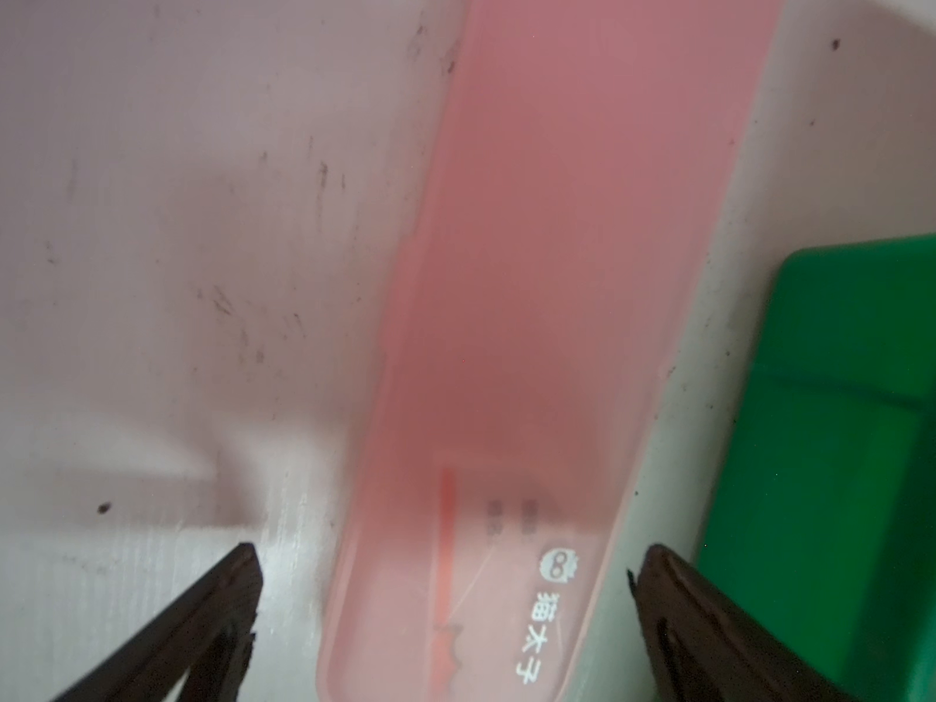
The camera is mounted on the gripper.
(1) How do I reposition the tool tip sideways and up or down so it's aimed at the green storage box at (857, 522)?
Solution: 9.7 centimetres to the right, 1.1 centimetres up
(2) What depth does the camera see the green storage box at?
Solution: 9.2 centimetres
(3) Compute the x-y correction (end-effector frame, no approach) needed to point the gripper at the pink translucent plastic pencil case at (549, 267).
Solution: 2.8 centimetres to the right, 5.7 centimetres up
(4) Is the gripper going to be short of the pink translucent plastic pencil case even after moving 1.9 centimetres in the direction it points?
Solution: yes
